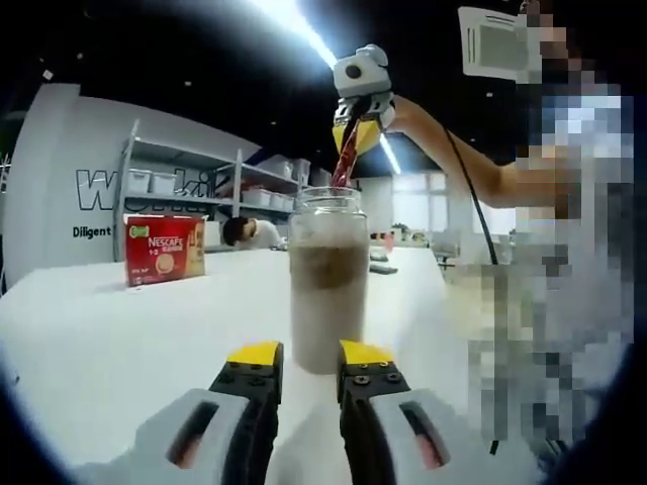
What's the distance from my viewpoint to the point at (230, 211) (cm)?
300
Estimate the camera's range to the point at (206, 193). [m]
2.71
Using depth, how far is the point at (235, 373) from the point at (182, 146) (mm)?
3193
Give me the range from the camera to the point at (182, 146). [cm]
230
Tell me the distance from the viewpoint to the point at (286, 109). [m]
2.63
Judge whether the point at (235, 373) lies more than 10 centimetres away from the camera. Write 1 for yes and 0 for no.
0
